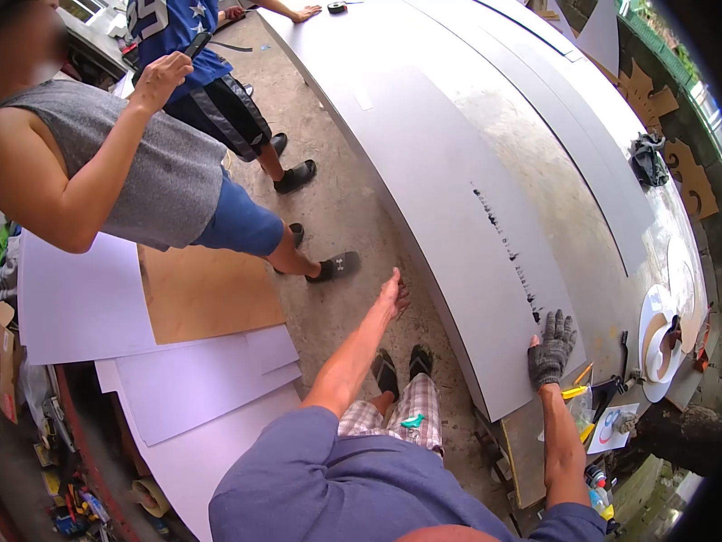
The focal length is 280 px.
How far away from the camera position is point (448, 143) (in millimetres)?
640

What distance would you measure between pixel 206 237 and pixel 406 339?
1.026 m

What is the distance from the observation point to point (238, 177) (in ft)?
5.191

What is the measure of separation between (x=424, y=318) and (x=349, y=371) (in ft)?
3.074

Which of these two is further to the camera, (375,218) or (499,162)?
(375,218)

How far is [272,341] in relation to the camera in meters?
1.254

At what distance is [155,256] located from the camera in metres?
0.841

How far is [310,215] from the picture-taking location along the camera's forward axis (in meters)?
1.490

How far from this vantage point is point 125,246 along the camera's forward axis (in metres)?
0.706

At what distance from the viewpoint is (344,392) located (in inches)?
16.15

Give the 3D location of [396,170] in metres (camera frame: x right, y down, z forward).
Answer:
(0.092, -0.245, 0.644)

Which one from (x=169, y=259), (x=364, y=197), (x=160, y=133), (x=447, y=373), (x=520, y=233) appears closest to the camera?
(x=160, y=133)

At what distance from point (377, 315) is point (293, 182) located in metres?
1.127

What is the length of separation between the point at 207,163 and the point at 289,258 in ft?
1.580

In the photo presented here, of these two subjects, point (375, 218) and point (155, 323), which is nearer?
point (155, 323)

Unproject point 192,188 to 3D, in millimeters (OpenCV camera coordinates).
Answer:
(-358, -184, 500)

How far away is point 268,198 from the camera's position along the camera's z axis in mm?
1510

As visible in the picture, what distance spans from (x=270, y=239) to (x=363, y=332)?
1.399 feet

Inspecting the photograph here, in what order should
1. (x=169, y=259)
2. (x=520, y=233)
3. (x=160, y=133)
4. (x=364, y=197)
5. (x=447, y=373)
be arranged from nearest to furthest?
(x=160, y=133)
(x=520, y=233)
(x=169, y=259)
(x=447, y=373)
(x=364, y=197)

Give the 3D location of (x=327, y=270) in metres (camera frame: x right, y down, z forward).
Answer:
(-0.159, -0.003, 1.332)

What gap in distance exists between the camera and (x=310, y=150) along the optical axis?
153.8 cm

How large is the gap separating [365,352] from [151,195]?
1.735ft
